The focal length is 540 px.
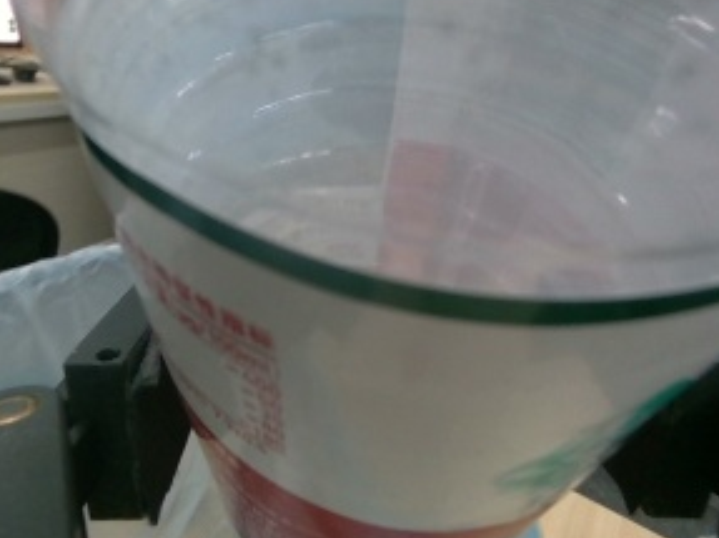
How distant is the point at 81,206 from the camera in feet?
5.339

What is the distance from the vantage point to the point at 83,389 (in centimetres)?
6.8

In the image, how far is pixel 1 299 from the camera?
0.227 m

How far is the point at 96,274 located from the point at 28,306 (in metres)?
0.036

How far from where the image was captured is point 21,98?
1.334 metres

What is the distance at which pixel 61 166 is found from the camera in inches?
59.65

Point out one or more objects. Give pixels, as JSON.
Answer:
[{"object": "bottle", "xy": [442, 248]}]

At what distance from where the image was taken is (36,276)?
0.794 ft

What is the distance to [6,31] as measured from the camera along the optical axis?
1486mm

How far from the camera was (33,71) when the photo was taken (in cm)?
152.4

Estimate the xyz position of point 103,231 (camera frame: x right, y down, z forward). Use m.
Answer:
(-0.850, -0.125, 1.739)

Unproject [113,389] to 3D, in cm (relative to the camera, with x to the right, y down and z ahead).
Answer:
(-3.2, 1.6, 6.9)

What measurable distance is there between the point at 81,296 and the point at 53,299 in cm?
1.5

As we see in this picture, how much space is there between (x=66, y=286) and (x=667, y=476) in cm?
25.5

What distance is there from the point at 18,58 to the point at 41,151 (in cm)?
38.9
